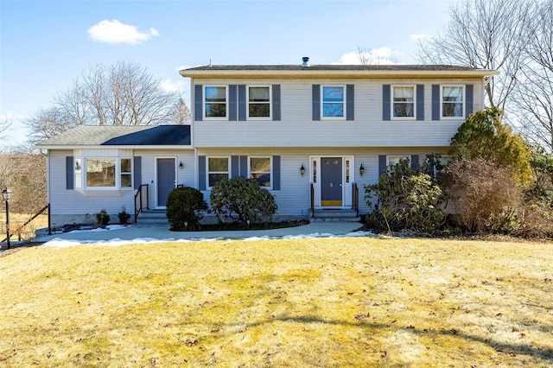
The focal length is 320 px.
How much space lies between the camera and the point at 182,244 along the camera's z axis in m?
8.59

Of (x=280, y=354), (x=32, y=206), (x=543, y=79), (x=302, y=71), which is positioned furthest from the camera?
(x=32, y=206)

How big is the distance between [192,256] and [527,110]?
71.6ft

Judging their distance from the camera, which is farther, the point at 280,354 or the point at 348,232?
the point at 348,232

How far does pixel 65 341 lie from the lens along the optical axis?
3.54 m

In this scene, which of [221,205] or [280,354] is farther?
[221,205]

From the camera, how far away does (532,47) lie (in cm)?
1850

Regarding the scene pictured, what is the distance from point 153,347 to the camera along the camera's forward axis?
3.36m

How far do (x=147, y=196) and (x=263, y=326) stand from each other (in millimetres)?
10606

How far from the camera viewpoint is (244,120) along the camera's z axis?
12.1m

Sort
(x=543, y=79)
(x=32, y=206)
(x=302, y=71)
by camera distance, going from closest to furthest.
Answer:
(x=302, y=71)
(x=543, y=79)
(x=32, y=206)

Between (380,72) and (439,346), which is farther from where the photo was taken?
(380,72)

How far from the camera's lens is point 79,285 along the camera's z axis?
18.0 ft

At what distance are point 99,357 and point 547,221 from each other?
38.6 ft

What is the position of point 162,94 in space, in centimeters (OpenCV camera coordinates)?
(-1024, -806, 2886)

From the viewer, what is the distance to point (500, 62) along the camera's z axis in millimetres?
20500

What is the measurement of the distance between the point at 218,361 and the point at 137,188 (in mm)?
11086

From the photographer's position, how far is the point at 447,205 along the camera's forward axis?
36.9ft

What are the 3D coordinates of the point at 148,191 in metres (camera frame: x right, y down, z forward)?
(-5.21, 0.30, 13.02)

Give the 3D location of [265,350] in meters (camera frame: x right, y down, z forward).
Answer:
(-0.11, 1.69, 3.26)

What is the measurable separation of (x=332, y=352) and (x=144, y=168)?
1163 cm

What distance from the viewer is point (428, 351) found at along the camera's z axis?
3.15 metres

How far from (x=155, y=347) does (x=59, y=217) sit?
39.4 ft
